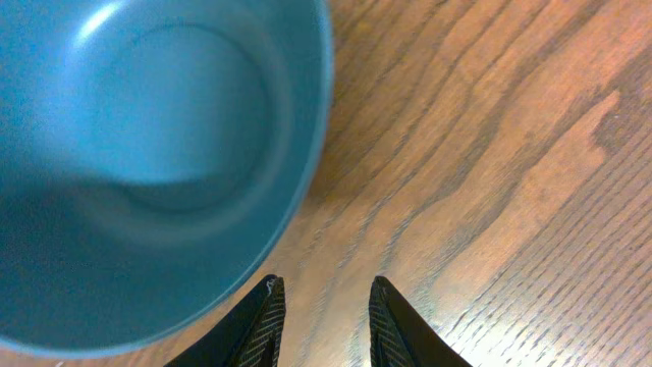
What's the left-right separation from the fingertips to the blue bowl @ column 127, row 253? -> Left 8.7 centimeters.
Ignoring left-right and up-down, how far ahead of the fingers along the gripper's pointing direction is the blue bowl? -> 4.7 centimeters.
